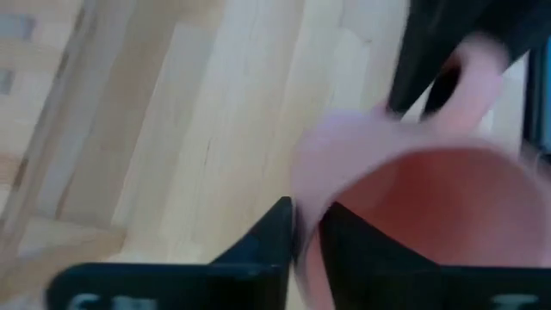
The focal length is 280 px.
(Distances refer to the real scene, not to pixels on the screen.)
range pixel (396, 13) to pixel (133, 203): 40.4 cm
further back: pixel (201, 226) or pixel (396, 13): pixel (396, 13)
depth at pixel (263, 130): 32.1 cm
